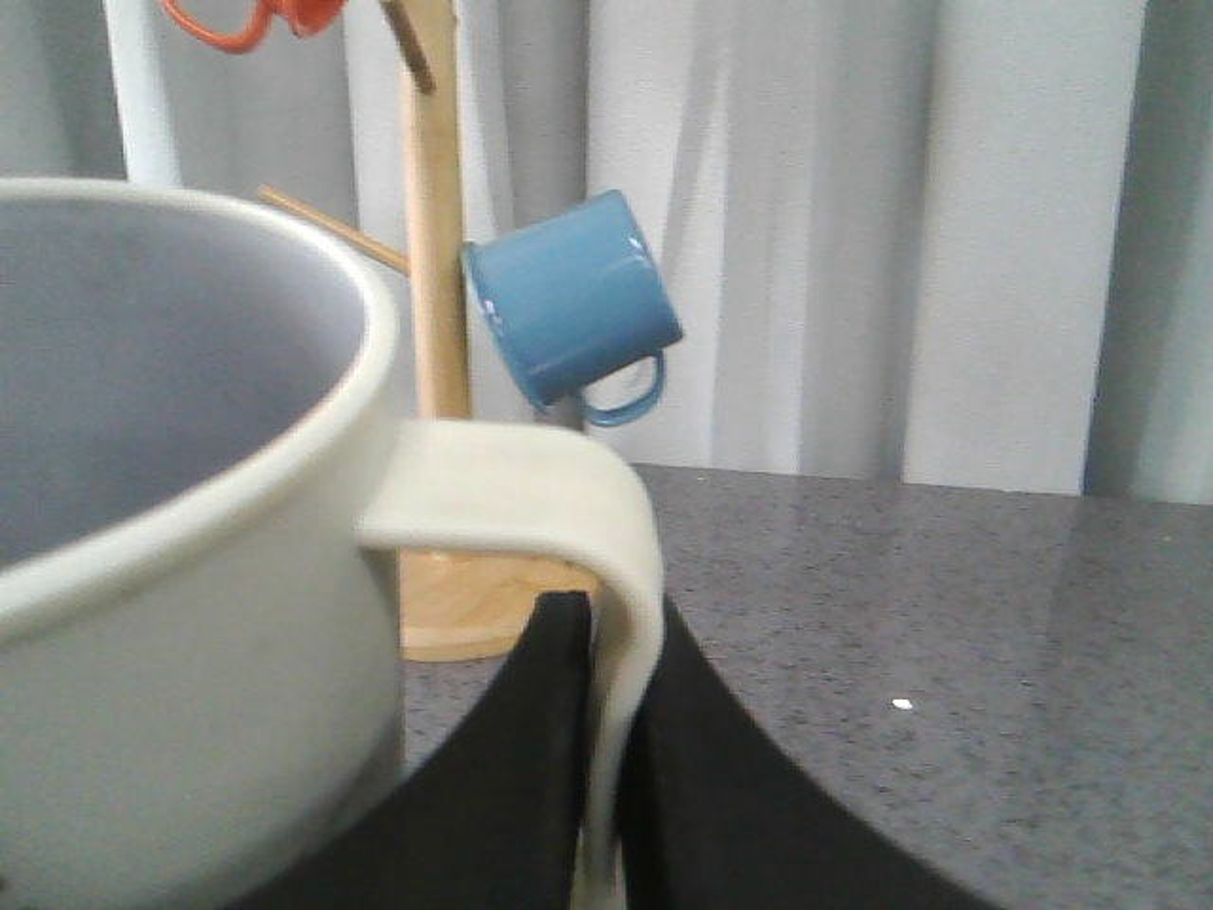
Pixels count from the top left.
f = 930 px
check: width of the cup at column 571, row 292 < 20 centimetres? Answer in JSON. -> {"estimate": true}
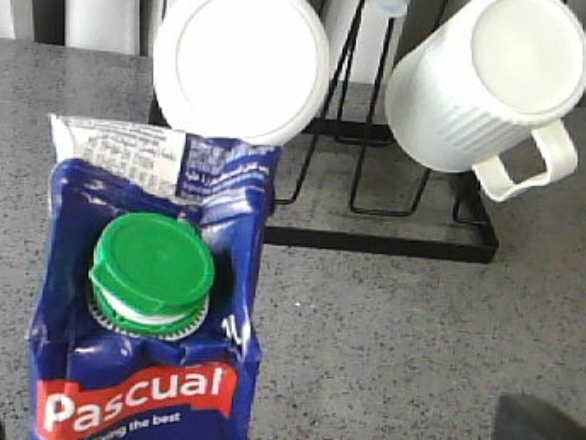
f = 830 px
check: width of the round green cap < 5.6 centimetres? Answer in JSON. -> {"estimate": true}
